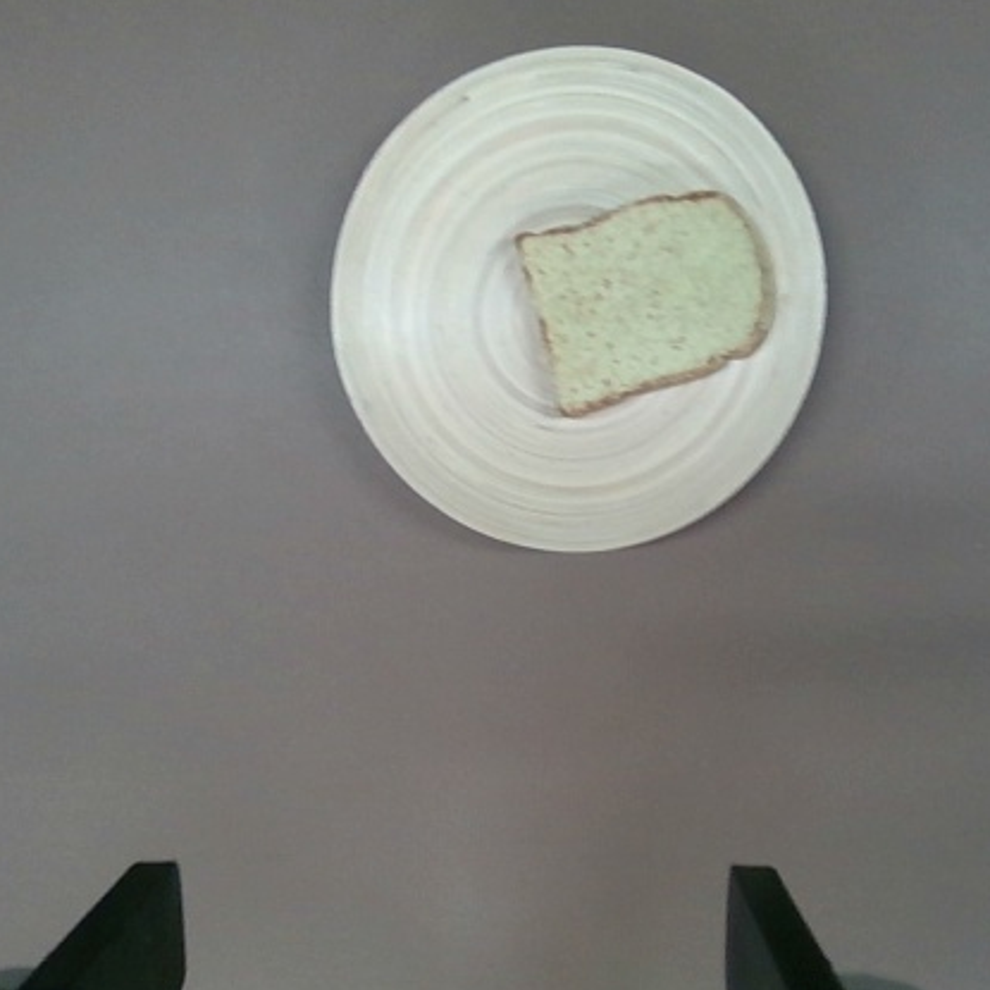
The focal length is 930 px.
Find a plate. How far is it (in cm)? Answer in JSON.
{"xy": [549, 137], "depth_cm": 56.8}
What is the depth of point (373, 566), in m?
0.651
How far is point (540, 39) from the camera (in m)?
0.583
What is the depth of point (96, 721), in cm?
68.6
